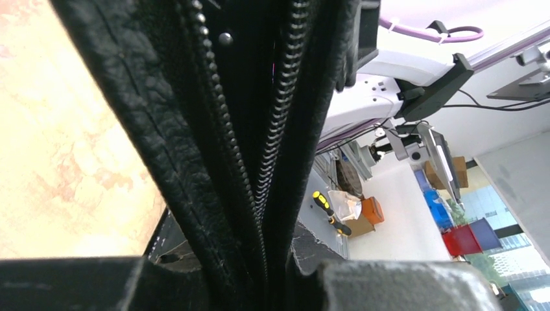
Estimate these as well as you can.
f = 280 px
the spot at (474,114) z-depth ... 250.8cm
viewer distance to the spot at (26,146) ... 27.7cm
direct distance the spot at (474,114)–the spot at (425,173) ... 77.6cm
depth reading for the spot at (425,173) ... 300.5cm
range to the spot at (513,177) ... 257.1cm
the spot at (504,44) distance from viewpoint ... 60.2cm
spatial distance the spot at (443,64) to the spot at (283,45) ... 38.8cm
